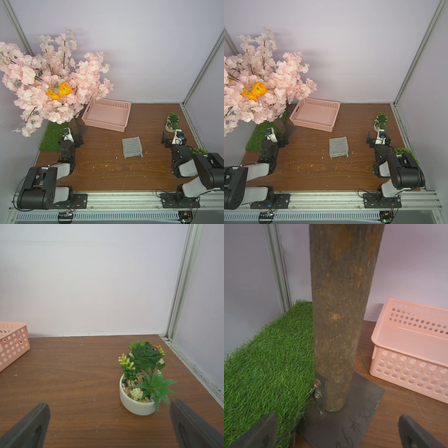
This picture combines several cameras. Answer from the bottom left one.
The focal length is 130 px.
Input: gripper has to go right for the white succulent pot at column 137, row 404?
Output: Yes.
